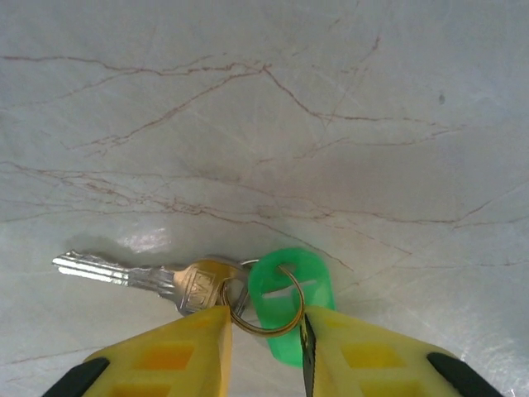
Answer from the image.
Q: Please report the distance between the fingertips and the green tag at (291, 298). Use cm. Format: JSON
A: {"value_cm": 1.2}
